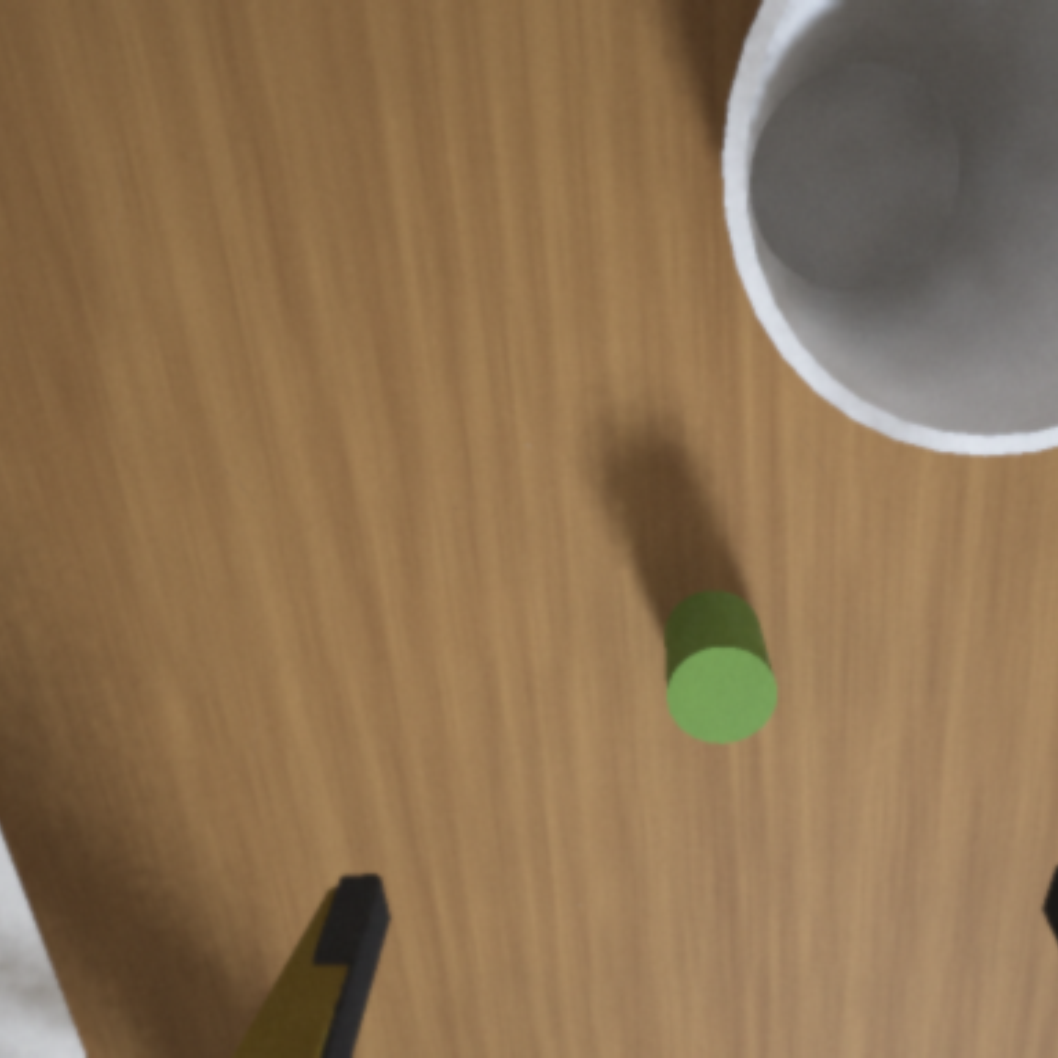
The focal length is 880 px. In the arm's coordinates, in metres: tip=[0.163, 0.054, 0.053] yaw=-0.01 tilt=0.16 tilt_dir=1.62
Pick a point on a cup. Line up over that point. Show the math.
Cup: at (1023, 199)
Spot straight below the gripper: (679, 524)
Offset right in the image: about 0.075 m
Offset up in the image: about 0.090 m
Image right, in the arm's axes = (cos(yaw), sin(yaw)) = (cos(-0.01), sin(-0.01)) = (1.000, -0.010)
Image up, in the arm's axes = (-sin(yaw), cos(yaw)) = (0.010, 1.000)
Move = offset right * image right + offset up * image up = 0.075 * (1.000, -0.010) + 0.090 * (0.010, 1.000) = (0.076, 0.089) m
New position = tip + move = (0.163, 0.054) + (0.076, 0.089) = (0.239, 0.143) m
Length of the move = sqrt(0.076^2 + 0.089^2) = 0.117 m
Already lined up (within 0.02 m)? 0.117 >= 0.02, so no
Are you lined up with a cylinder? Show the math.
Cylinder: at (717, 668)
Spot straight below the gripper: (679, 524)
Offset right in the image: about 0.009 m
Offset up in the image: about -0.028 m
Image right, in the arm's axes = (cos(yaw), sin(yaw)) = (cos(-0.01), sin(-0.01)) = (1.000, -0.010)
Image up, in the arm's axes = (-sin(yaw), cos(yaw)) = (0.010, 1.000)
Move = offset right * image right + offset up * image up = 0.009 * (1.000, -0.010) + (-0.028) * (0.010, 1.000) = (0.009, -0.028) m
New position = tip + move = (0.163, 0.054) + (0.009, -0.028) = (0.172, 0.026) m
Length of the move = sqrt(0.009^2 + (-0.028)^2) = 0.029 m
Lined up (within 0.02 m)? 0.029 >= 0.02, so no
